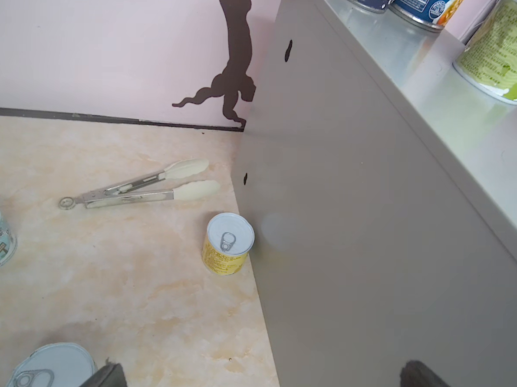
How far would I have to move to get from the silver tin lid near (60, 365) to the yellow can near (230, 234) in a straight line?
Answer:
~249 millimetres
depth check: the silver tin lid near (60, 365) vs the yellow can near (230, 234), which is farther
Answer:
The yellow can
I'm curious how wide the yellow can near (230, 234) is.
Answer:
~70 millimetres
